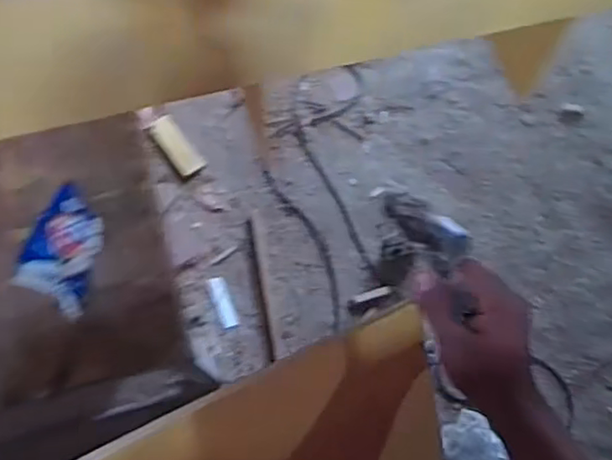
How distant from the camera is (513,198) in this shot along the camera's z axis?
6.088ft

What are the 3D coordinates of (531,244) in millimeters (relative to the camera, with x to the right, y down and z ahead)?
(653, 43, 1798)

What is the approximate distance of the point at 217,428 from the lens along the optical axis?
20.12 inches

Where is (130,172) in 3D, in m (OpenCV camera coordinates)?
(-0.248, -0.081, 0.875)

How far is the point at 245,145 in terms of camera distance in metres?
1.890

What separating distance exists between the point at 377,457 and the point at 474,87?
60.16 inches

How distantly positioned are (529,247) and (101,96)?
1459 millimetres

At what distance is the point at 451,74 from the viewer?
1.945 m

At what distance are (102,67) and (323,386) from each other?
0.364 m

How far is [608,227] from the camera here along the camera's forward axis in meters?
1.811

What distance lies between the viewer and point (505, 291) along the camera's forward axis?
1.692 feet

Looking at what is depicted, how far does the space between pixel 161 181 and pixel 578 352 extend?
126.2 centimetres

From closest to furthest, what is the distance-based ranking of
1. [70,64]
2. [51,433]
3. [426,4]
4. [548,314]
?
[70,64], [426,4], [51,433], [548,314]

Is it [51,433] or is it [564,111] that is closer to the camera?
[51,433]

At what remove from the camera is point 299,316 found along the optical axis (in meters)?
1.709

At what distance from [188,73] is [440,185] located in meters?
1.350

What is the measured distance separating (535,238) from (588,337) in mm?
306

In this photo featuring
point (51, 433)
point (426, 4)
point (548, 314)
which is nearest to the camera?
point (426, 4)

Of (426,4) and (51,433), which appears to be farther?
(51,433)

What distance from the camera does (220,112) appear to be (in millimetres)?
1886

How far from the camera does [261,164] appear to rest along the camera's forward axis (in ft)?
6.192

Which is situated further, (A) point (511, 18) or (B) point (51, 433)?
(B) point (51, 433)

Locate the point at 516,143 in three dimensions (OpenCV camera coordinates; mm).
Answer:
(640, -265, 1890)
